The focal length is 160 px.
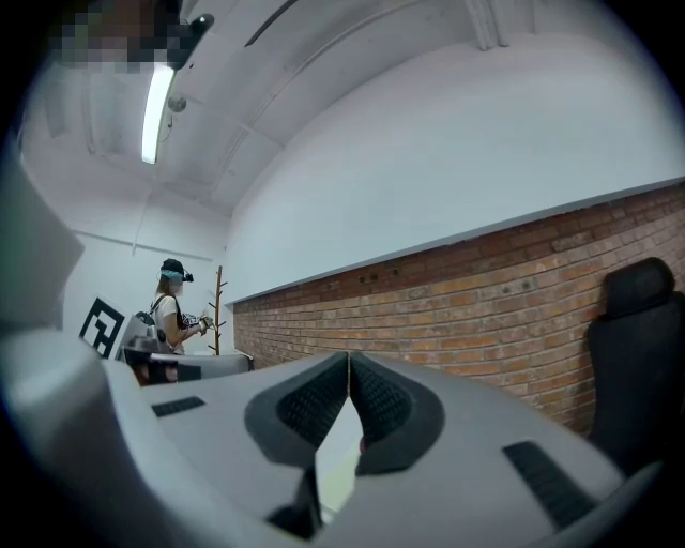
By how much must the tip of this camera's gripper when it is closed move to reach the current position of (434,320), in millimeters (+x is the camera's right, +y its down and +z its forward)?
(371, 153, 512)

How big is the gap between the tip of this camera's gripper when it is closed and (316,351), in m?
1.02

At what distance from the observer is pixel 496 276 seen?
495mm

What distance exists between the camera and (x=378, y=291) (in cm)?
79.9

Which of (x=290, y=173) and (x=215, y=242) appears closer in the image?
(x=290, y=173)

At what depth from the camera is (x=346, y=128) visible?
951 mm

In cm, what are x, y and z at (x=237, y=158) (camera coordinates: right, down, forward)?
(-146.0, -149.2, 162.3)

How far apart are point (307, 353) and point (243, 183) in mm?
2533

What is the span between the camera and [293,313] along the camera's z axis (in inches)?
46.93

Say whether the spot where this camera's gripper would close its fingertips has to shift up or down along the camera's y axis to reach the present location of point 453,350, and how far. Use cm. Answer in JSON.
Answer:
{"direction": "down", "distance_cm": 26.7}

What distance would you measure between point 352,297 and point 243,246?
5.363 ft

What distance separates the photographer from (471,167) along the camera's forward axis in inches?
18.51

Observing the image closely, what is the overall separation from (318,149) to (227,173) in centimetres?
170.7

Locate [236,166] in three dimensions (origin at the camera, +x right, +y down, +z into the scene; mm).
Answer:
(-1539, -1454, 1725)

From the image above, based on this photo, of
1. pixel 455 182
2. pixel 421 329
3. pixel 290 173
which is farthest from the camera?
pixel 290 173

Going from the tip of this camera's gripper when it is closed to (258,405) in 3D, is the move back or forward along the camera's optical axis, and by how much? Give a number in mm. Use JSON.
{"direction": "back", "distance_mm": 66}

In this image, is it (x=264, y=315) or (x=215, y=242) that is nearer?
(x=264, y=315)

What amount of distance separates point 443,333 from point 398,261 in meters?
0.38

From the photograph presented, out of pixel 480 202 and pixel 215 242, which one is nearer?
pixel 480 202

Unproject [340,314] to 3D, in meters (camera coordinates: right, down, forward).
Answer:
(-0.039, 0.247, 0.920)

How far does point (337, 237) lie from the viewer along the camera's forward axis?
2.711ft

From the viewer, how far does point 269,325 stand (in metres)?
1.41

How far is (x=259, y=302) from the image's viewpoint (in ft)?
5.19

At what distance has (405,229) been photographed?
615 mm

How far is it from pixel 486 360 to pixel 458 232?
502mm

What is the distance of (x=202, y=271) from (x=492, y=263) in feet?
10.48

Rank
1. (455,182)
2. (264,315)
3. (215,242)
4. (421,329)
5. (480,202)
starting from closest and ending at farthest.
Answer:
(480,202), (455,182), (421,329), (264,315), (215,242)
